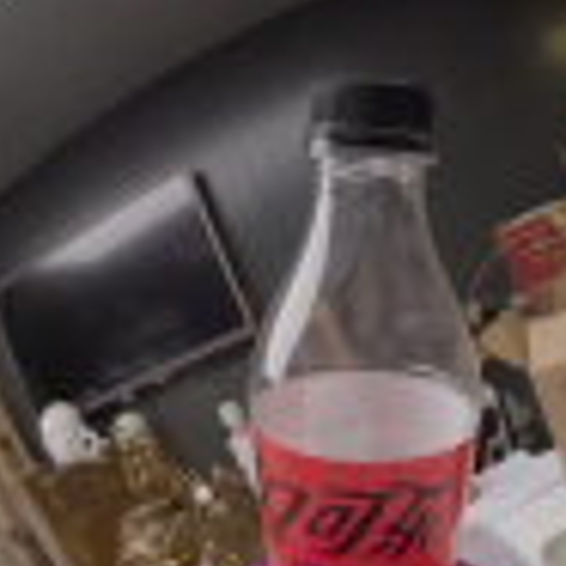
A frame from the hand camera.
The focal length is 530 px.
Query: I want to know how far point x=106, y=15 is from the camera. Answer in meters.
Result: 1.955 meters
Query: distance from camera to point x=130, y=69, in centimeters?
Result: 252.1 centimeters
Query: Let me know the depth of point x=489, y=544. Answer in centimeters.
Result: 64.9 centimeters
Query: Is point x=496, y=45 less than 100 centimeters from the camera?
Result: No
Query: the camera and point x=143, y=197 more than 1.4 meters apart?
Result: Yes
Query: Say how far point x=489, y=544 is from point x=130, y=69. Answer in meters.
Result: 2.628 meters
